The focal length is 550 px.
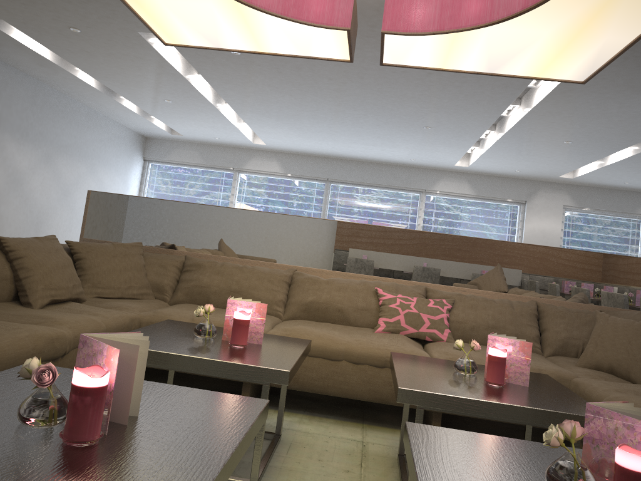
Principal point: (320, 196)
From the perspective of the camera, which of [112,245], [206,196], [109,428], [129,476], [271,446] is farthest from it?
[206,196]

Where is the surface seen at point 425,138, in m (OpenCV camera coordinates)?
(1.45, -0.81, 7.58)

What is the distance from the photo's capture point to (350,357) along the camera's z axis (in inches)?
104

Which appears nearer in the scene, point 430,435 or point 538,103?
point 430,435

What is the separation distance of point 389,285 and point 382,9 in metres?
1.91

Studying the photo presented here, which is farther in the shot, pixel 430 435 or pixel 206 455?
pixel 430 435

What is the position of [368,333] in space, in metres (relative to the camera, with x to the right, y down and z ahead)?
(0.26, 0.73, 2.96)

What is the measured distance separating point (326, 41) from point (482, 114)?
3610 mm

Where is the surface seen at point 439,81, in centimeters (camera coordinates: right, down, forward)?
(112, -108, 518)

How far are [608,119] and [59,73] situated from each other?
6216 mm

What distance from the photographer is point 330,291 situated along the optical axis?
3182 millimetres

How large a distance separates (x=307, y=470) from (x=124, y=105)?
22.9 ft

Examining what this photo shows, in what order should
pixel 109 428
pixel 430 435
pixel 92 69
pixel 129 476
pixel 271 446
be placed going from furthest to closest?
pixel 92 69, pixel 271 446, pixel 430 435, pixel 109 428, pixel 129 476

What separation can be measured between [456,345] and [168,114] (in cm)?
689

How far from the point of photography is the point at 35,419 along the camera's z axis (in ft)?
3.34

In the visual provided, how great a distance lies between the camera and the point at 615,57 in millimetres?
2655

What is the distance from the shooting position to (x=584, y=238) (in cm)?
978

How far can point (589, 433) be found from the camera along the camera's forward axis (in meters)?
1.10

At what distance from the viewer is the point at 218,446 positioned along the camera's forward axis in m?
1.06

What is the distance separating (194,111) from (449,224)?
4.97 m

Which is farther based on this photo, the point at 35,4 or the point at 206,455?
the point at 35,4

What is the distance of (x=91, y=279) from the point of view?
9.74 feet

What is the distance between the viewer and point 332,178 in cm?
1016
